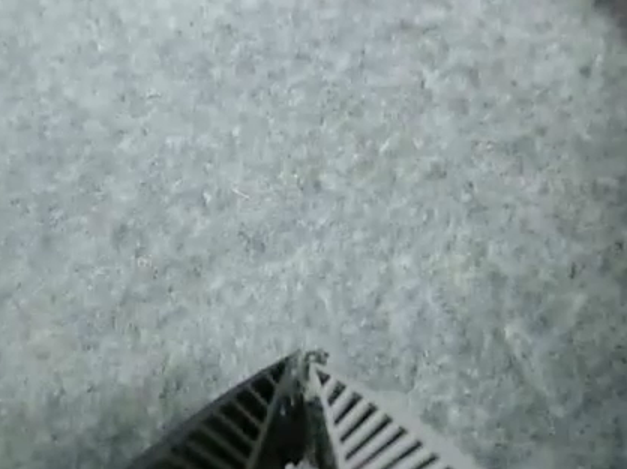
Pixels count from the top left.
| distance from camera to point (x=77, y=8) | 0.297m |
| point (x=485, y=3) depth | 0.249m |
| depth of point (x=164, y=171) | 0.237m |
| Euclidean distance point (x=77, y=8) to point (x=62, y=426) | 0.186m |
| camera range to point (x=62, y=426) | 0.192m |
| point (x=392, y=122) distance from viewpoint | 0.229m |
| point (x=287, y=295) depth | 0.201m |
